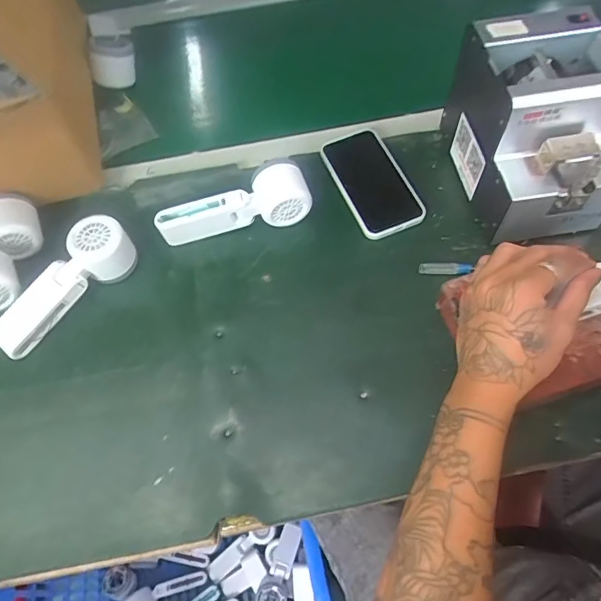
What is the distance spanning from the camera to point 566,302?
1.300ft

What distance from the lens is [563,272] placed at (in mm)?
394

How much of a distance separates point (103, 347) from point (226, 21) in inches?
27.99

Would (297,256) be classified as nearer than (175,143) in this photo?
Yes

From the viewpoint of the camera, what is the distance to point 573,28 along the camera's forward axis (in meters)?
0.492

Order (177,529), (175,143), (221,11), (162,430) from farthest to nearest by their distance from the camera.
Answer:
(175,143)
(221,11)
(162,430)
(177,529)

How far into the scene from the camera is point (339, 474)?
44.2 cm

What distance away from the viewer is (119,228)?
52.6cm

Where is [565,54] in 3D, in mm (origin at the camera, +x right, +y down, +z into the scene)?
(274, -254, 513)

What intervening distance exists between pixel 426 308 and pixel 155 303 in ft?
0.935

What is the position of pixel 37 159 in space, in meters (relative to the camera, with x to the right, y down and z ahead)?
(-0.272, -0.146, 0.513)

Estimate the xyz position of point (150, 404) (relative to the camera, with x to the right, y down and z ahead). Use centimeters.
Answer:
(-14.3, 9.9, 47.3)

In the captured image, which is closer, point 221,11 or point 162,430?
point 162,430

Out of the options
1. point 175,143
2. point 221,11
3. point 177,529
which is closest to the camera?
point 177,529

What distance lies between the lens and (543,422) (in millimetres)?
450

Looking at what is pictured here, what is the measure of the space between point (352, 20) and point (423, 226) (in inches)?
22.38

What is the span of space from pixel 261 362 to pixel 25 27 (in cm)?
39.9

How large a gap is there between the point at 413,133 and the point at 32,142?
0.428m

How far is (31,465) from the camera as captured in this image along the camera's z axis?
457 mm

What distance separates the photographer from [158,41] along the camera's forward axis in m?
1.009

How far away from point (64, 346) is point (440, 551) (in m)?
0.390

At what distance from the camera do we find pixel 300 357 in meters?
0.488
